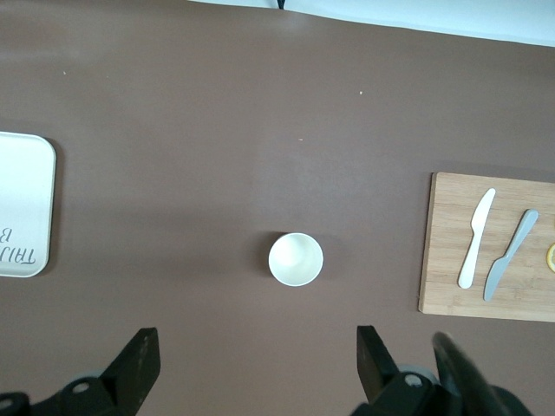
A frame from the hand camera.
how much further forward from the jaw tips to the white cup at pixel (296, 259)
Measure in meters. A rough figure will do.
approx. 0.38 m
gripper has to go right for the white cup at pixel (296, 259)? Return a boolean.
true
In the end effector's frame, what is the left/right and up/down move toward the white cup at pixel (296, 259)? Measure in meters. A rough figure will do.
0.04 m to the right, 0.07 m down
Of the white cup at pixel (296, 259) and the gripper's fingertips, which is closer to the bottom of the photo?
the gripper's fingertips
